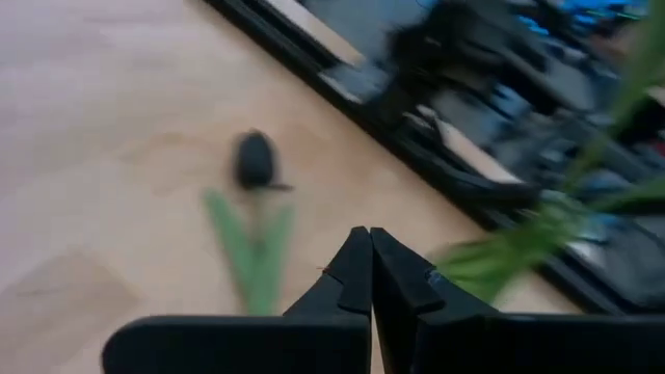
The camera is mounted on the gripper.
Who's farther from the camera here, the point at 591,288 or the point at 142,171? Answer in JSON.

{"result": "point at 591,288"}

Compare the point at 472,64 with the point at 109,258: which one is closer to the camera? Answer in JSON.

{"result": "point at 109,258"}

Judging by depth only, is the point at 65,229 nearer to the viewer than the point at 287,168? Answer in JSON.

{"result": true}

